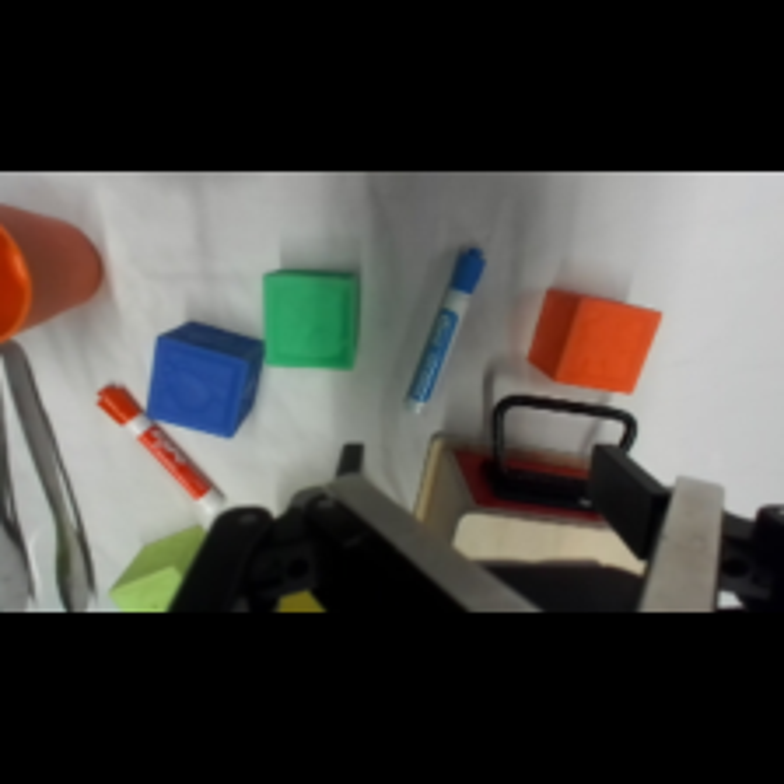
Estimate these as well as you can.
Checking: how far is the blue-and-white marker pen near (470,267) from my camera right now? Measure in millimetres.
284 mm
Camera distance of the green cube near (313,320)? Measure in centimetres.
25.5 cm
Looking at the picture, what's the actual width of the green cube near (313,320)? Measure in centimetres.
5.4 cm
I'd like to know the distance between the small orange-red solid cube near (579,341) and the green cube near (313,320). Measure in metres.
0.165 m
